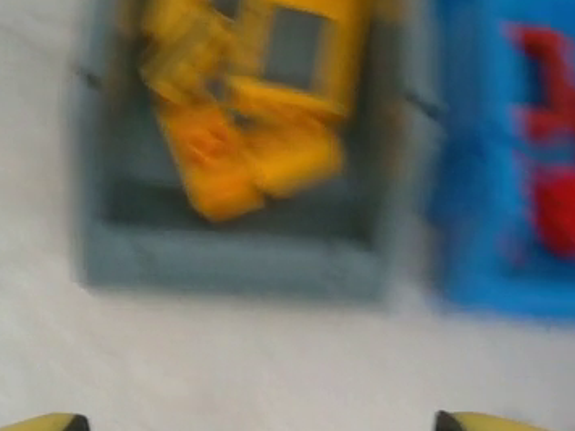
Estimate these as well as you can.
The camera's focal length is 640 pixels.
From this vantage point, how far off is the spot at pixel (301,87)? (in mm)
Its depth is about 392 mm.
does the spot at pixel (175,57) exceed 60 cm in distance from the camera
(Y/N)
N
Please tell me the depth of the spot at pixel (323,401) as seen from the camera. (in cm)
Roughly 34.7 cm.
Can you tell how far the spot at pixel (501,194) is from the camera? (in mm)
Maybe 270 mm.
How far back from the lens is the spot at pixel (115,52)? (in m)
It's 0.284 m away.
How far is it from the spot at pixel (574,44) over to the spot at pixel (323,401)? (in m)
~0.285 m
